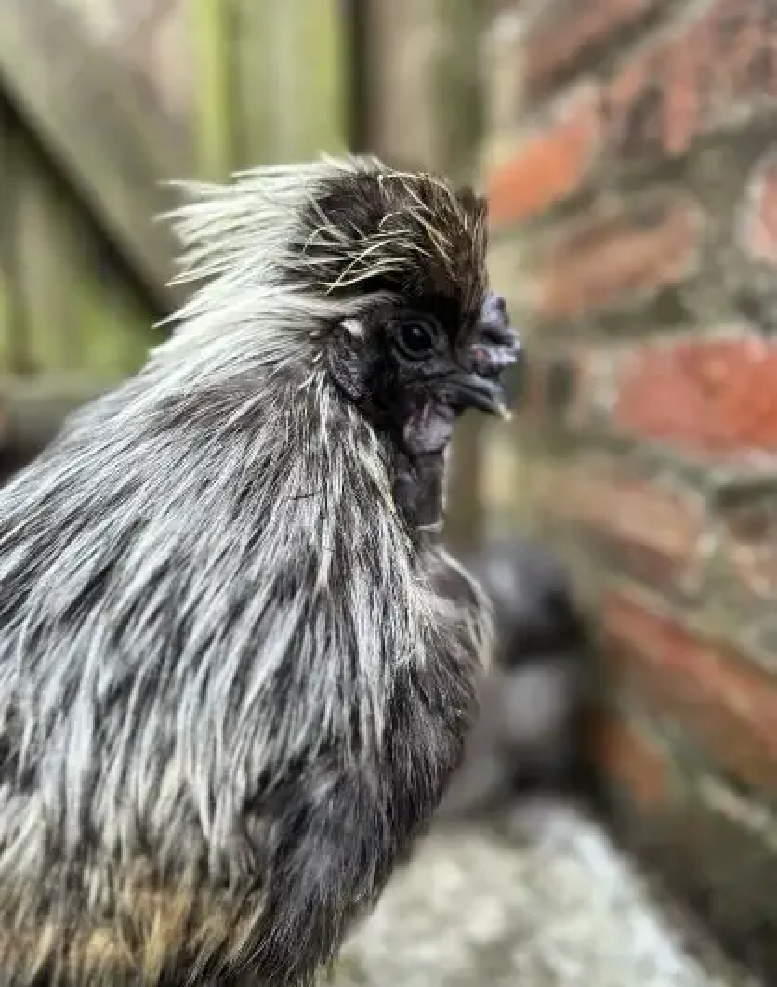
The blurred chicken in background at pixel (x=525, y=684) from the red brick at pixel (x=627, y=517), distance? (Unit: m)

Roughly 0.19 metres in a straight line.

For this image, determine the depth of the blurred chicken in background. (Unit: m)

1.44 metres from the camera.

